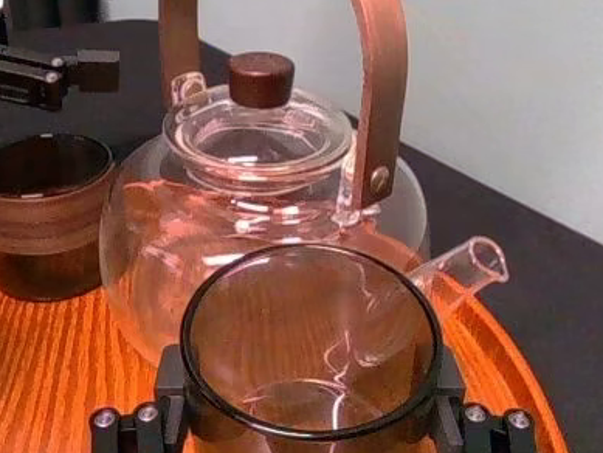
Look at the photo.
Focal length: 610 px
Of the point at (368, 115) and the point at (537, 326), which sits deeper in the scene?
The point at (537, 326)
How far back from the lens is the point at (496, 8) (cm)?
38.9 centimeters
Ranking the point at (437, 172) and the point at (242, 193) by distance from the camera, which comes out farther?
The point at (437, 172)
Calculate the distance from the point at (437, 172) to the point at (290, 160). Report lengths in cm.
23.5 centimeters
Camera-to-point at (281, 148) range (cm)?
23.5 centimeters
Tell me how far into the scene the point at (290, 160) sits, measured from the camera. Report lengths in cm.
23.1 centimeters
